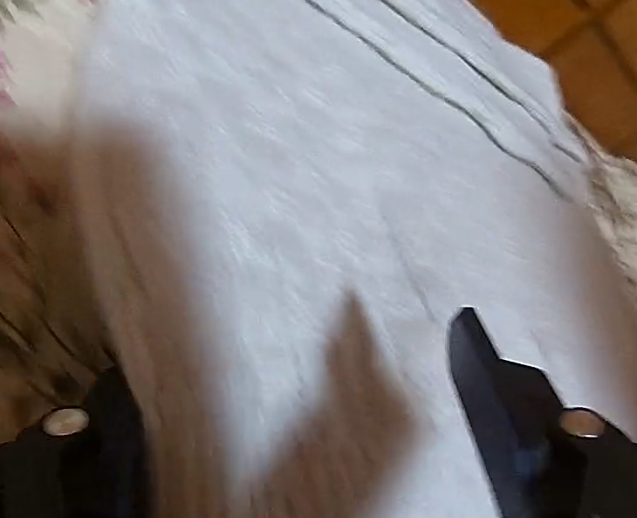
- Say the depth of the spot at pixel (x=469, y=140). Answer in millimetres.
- 288 millimetres
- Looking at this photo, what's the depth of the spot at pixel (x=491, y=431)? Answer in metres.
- 0.088 metres
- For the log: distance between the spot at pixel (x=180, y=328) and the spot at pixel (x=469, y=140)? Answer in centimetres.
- 22.7 centimetres
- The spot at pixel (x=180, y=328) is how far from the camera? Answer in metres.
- 0.109 metres
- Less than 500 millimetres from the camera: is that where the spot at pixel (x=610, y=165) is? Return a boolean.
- False
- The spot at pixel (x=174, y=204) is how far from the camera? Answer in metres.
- 0.126 metres
